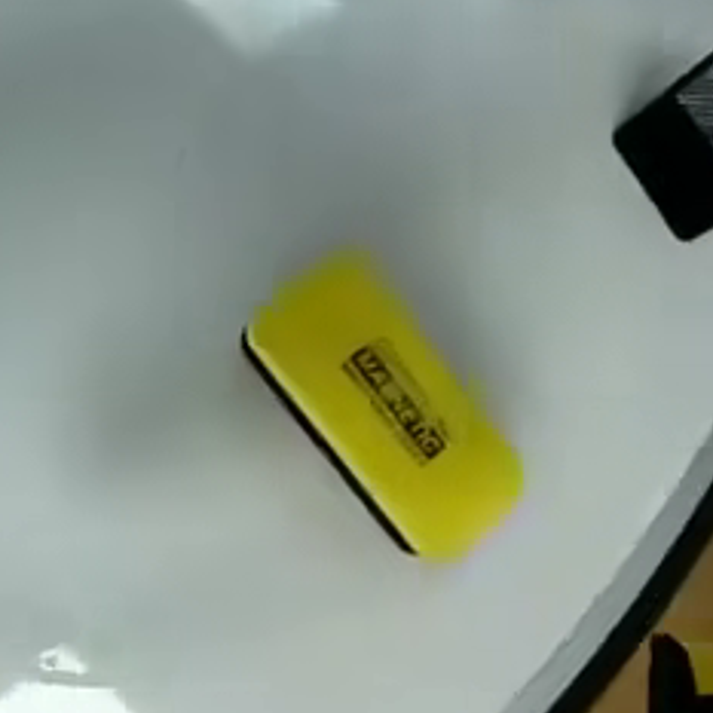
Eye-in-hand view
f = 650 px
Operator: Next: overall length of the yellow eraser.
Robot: 11.1 cm
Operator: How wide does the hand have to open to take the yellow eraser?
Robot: 5.2 cm
